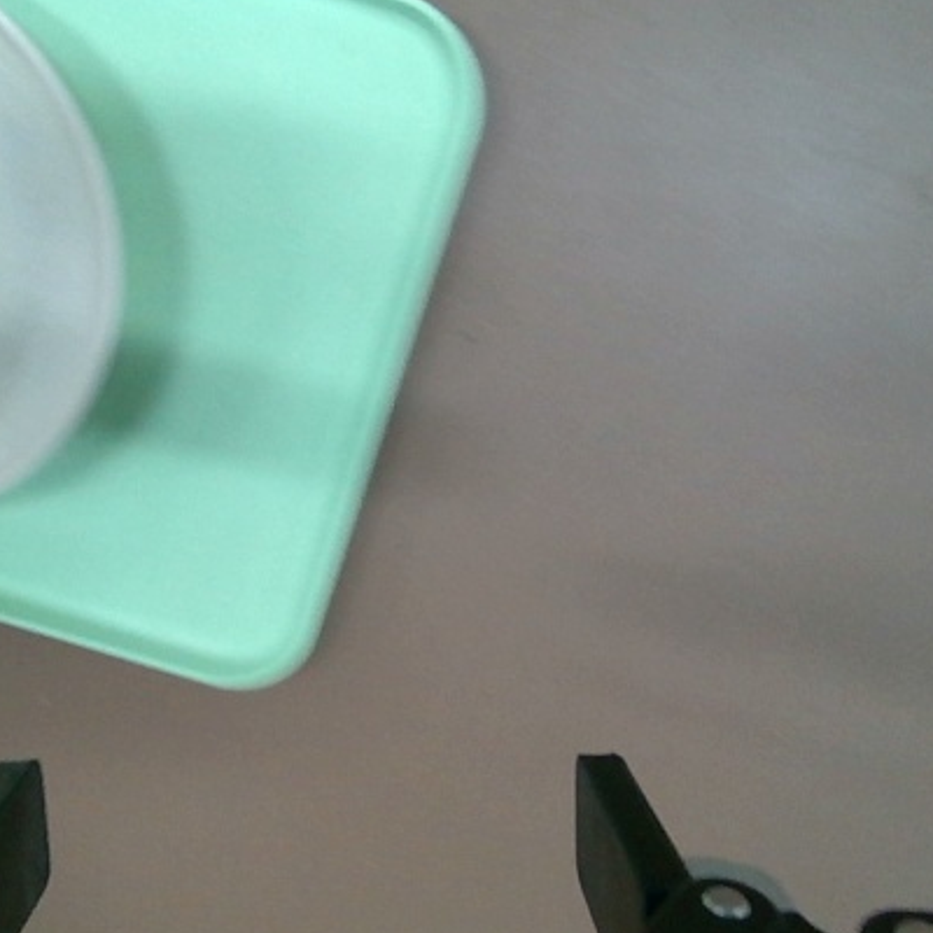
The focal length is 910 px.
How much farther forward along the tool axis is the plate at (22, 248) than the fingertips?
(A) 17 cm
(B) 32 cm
A
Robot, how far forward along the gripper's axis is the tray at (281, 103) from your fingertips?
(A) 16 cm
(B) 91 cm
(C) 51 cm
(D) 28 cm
A
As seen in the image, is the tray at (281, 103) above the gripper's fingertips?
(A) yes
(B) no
A
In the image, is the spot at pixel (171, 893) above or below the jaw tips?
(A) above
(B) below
B
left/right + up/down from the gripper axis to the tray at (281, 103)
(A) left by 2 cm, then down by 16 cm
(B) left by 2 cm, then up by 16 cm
B
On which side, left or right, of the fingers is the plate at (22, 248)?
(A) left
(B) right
A
